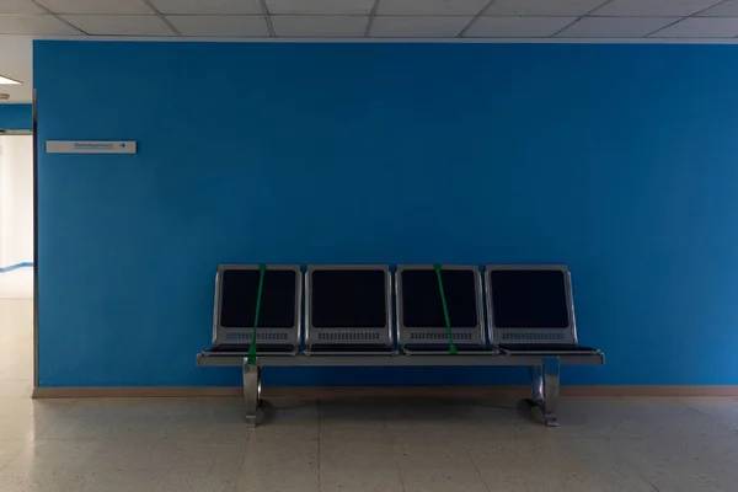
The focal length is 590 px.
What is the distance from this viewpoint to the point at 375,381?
4.21m

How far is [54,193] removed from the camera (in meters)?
4.05

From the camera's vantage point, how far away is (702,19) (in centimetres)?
365

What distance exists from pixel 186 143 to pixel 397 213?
5.05ft

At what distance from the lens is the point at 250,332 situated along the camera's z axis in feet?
12.9

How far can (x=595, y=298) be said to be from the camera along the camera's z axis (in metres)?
4.23

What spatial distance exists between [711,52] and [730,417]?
250 centimetres

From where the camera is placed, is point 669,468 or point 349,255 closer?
point 669,468

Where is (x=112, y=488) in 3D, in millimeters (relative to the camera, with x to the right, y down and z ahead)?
(-1193, 1130, 2762)

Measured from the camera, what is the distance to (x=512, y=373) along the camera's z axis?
4.25 meters

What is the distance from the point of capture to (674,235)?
4.22 m

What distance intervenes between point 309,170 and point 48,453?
2.29 metres

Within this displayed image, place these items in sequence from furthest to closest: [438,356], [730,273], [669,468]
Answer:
[730,273]
[438,356]
[669,468]

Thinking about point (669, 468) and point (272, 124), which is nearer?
point (669, 468)

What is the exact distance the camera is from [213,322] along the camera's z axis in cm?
395

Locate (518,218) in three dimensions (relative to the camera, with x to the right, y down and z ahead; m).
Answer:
(1.06, -0.20, 4.20)

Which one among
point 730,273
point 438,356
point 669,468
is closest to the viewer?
point 669,468

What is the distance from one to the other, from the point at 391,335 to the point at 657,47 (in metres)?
2.74

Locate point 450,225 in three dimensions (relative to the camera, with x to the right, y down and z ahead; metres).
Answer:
(0.58, -0.14, 4.18)

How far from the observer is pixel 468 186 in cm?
418

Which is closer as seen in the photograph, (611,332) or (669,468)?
(669,468)

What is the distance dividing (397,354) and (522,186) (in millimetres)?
1527

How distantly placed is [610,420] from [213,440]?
2447 millimetres
